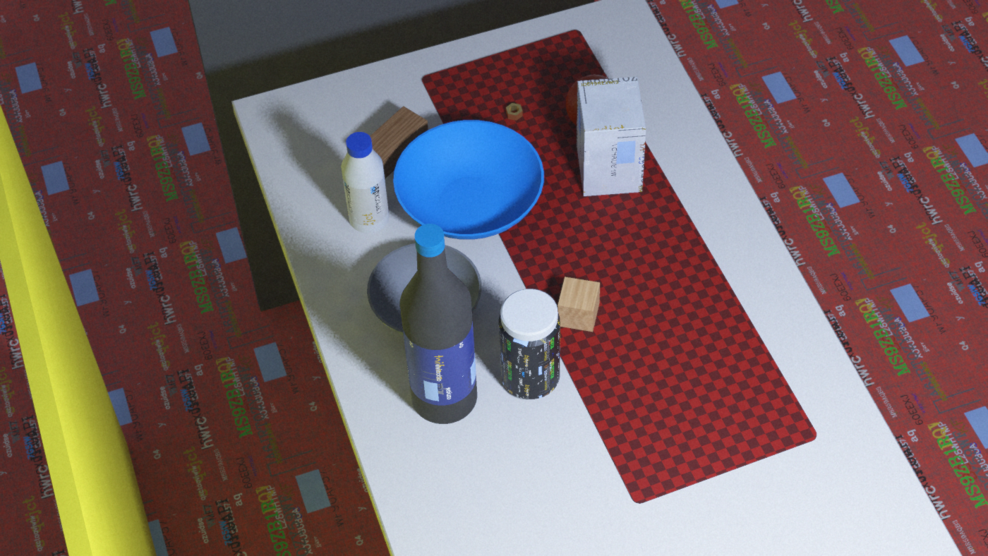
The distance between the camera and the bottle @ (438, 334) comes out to 6.2ft.
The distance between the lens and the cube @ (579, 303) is 6.8ft.
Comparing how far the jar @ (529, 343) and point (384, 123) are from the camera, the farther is point (384, 123).
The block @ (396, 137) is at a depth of 7.3ft.
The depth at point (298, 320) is 9.8ft.
